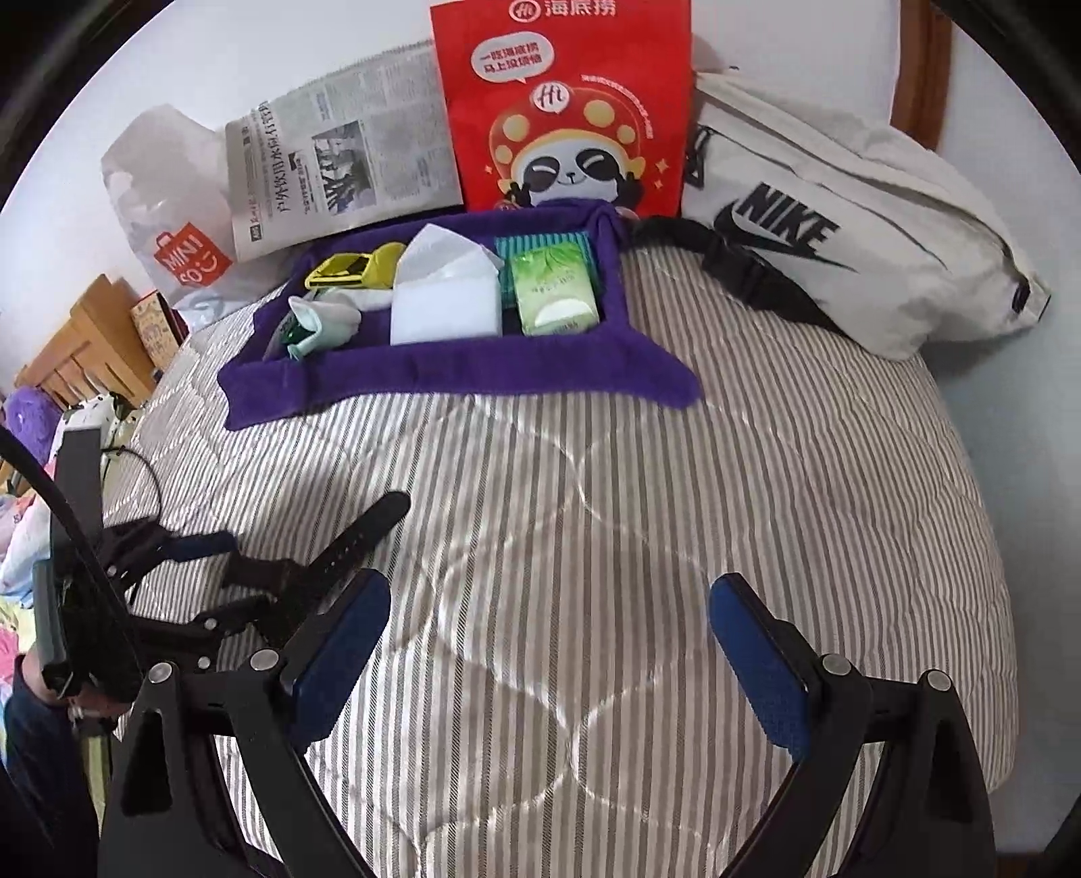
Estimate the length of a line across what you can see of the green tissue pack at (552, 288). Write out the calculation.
Actual size ≈ 5.8 cm
Edges: (514, 296), (593, 281)
Size in the image = √((593 - 514)² + (296 - 281)²) = 80 px
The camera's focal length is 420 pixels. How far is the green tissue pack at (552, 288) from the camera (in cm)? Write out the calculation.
Distance = focal length · actual size / size in the image = 420 · 5.8 / 80 = 30.4 cm
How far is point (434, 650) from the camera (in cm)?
19.8
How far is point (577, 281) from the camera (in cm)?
27.9
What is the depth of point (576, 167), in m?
0.33
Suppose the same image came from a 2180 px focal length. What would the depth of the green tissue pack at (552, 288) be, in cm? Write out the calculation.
Distance = focal length · actual size / size in the image = 2180 · 5.8 / 80 = 158.1 cm
